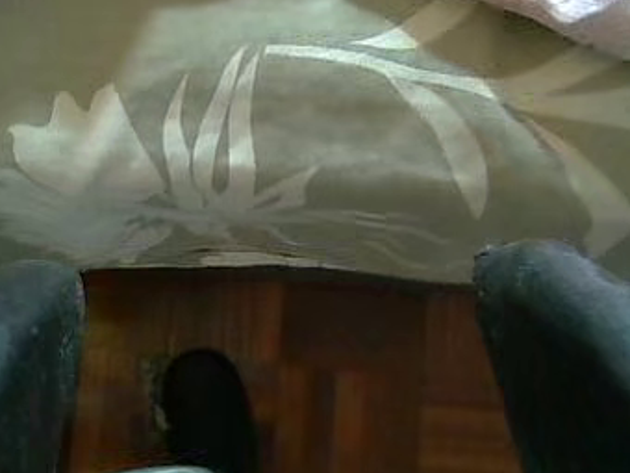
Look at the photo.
Q: The surface at [212, 54] is how far from the camera?
A. 9.5in
B. 17.5in
A: A. 9.5in
Q: please estimate depth for the surface at [553, 17]
A. 13.0in
B. 8.9in
C. 6.0in
A: B. 8.9in
Q: Less than 45in from the camera: is that where the surface at [295, 455] is?
A. No
B. Yes
A: B. Yes
Q: Give an estimate of the distance between the surface at [112, 2] and the surface at [553, 17].
A. 0.9in
B. 3.0in
C. 1.6in
D. 5.4in
A: D. 5.4in
Q: How far from the camera would you say the surface at [112, 2] is?
A. 4.7in
B. 9.2in
A: B. 9.2in
